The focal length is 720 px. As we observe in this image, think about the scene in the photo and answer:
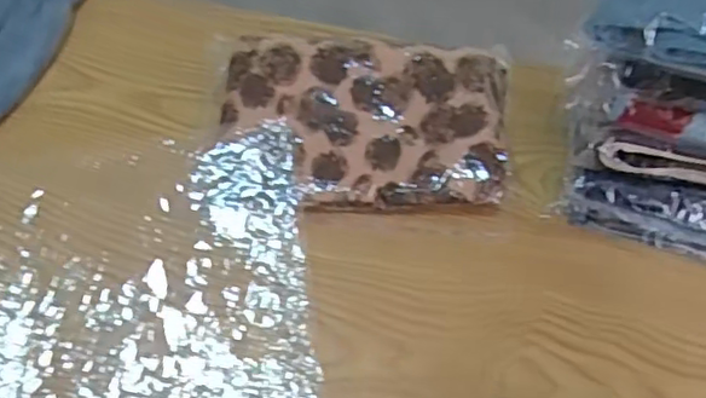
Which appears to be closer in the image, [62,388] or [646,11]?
[646,11]

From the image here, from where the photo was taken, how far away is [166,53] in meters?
0.69

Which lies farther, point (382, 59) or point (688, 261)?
point (382, 59)

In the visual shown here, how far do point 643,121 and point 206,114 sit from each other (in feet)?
1.21

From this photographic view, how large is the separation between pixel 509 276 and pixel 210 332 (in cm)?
24.8

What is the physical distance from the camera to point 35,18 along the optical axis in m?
0.70

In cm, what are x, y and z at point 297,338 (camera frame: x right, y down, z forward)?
(-4.3, 11.0, 56.7)

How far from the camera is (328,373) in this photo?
55.7cm

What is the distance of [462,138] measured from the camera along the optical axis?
0.62 m

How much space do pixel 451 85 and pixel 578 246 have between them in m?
0.18

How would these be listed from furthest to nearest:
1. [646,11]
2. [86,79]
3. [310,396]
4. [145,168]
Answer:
1. [86,79]
2. [145,168]
3. [310,396]
4. [646,11]

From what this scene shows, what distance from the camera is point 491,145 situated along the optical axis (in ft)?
2.02

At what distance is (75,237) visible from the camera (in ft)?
1.97

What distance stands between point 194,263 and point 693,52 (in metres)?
0.40

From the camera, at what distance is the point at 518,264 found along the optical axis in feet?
1.97

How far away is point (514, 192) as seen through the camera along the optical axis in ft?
2.04

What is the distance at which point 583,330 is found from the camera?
1.906 feet

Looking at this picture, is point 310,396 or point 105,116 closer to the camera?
point 310,396

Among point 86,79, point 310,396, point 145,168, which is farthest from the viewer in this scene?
point 86,79

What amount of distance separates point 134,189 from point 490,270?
30.8 cm

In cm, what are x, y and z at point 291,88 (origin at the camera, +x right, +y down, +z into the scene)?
(-5.5, -9.8, 64.3)

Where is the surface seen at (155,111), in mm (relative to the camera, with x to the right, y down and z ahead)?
(-182, -80, 660)

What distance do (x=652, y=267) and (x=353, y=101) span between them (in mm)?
291
